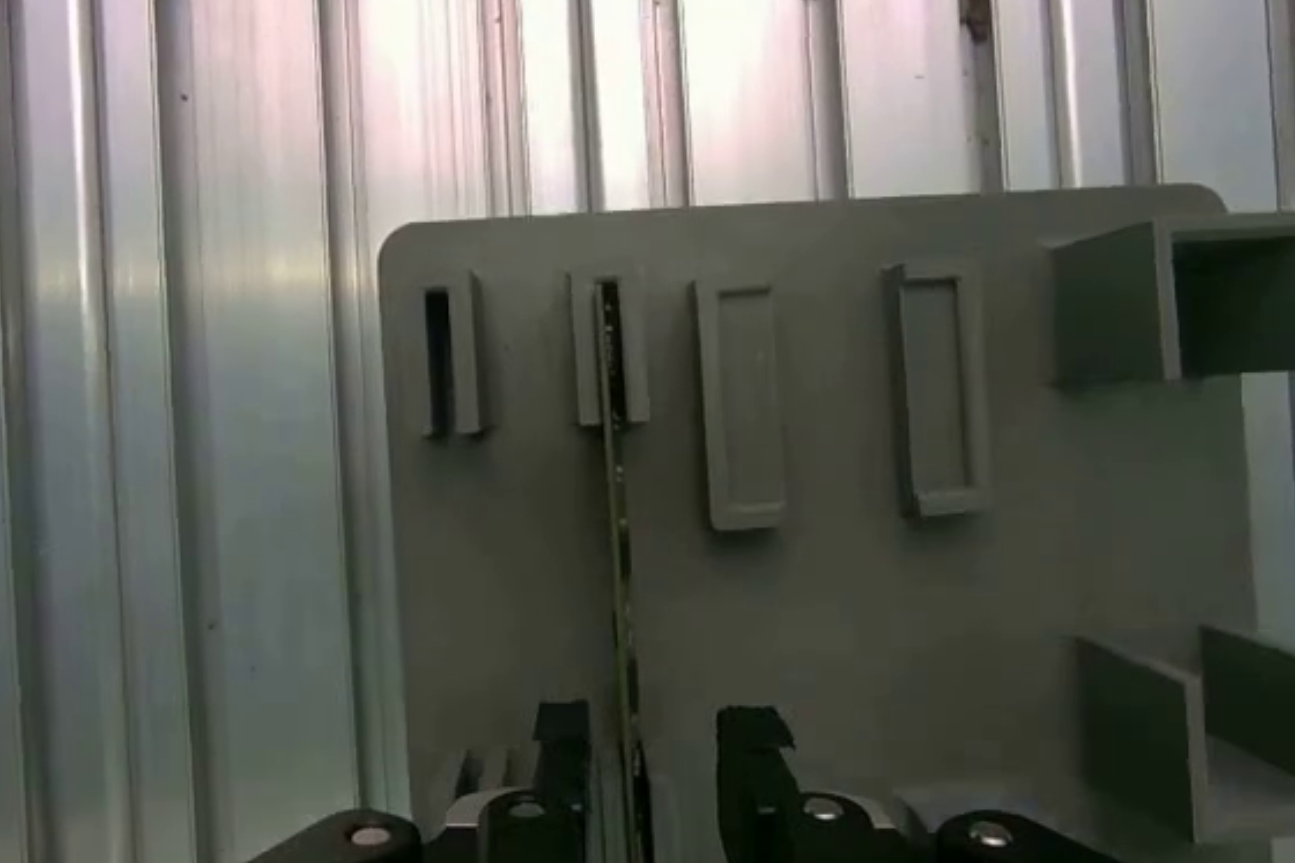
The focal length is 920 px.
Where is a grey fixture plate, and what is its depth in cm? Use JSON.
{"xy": [859, 584], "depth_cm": 21.7}
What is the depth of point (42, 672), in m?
0.218
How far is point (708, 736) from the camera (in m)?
0.215
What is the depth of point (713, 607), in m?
0.216
